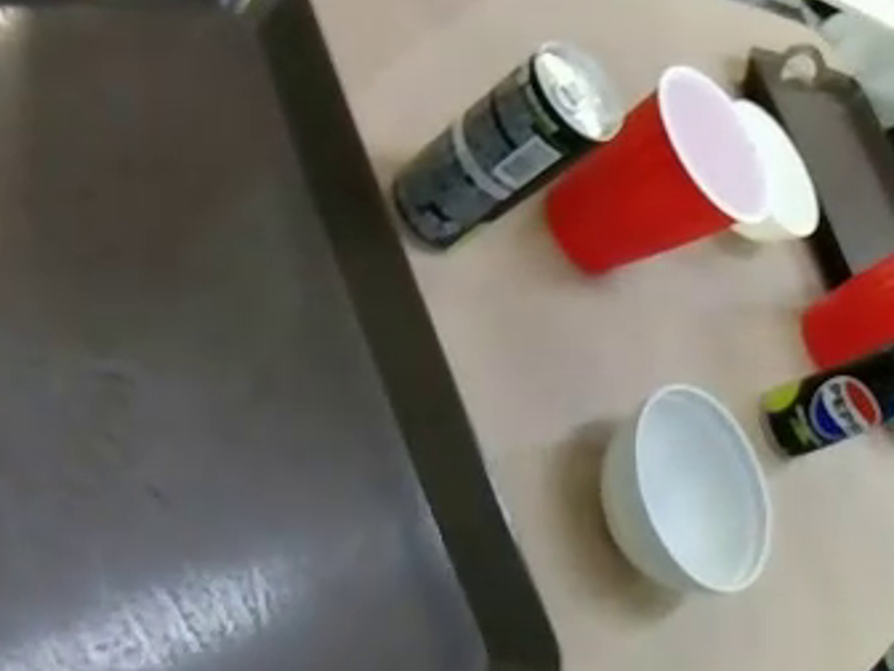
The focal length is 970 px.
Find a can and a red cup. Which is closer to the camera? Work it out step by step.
Can: at (557, 107), depth ≈ 39.8 cm
Red cup: at (679, 174), depth ≈ 50.7 cm
Compare the depths: 39.8 < 50.7
Answer: can
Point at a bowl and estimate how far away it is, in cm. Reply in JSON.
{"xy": [687, 499], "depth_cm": 54.7}
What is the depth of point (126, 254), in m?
0.341
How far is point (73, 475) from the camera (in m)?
0.302
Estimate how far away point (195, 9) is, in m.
0.397
